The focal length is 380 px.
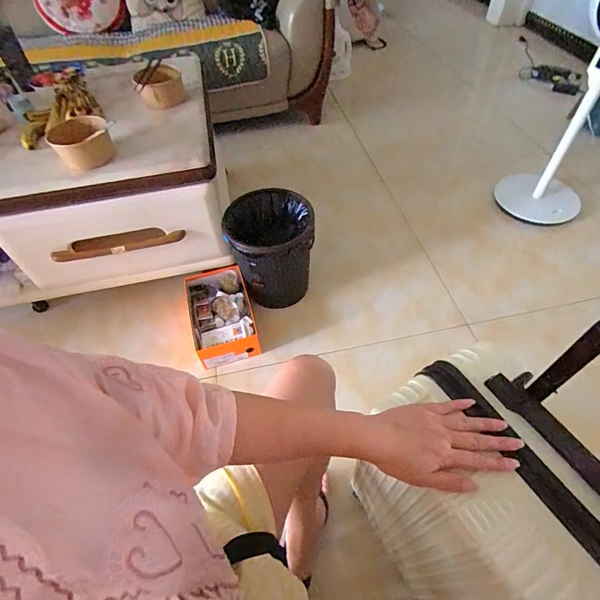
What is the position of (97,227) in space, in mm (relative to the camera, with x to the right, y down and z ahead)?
(-523, -188, 971)

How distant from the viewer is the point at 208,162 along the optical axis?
0.94 m

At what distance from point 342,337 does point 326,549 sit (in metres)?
0.55

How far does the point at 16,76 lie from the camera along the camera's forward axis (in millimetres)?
1055

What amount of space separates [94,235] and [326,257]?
0.77 meters

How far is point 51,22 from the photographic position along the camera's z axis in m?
1.47

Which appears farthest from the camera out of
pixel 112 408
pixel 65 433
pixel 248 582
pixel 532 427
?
pixel 532 427

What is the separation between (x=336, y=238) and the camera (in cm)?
148.4

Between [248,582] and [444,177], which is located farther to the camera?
[444,177]

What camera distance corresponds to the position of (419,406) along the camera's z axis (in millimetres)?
469

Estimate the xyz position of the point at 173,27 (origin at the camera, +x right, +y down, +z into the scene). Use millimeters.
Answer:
(-499, -1073, 1481)

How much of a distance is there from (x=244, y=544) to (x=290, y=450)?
0.487ft

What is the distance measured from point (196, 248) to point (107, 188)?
0.28 m

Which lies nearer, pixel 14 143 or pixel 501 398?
pixel 501 398

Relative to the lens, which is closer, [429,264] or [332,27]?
[429,264]

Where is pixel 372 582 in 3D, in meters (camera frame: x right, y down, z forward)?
(0.149, 0.578, 0.769)

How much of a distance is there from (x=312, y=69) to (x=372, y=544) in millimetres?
1816

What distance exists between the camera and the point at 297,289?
119.7 cm

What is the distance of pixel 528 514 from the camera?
0.40 metres

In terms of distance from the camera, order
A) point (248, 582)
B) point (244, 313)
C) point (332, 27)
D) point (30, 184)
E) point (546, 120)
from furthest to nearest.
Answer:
1. point (546, 120)
2. point (332, 27)
3. point (244, 313)
4. point (30, 184)
5. point (248, 582)

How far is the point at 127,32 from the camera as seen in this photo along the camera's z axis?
5.106 ft

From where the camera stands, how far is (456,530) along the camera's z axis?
421 mm

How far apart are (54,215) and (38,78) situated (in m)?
0.42
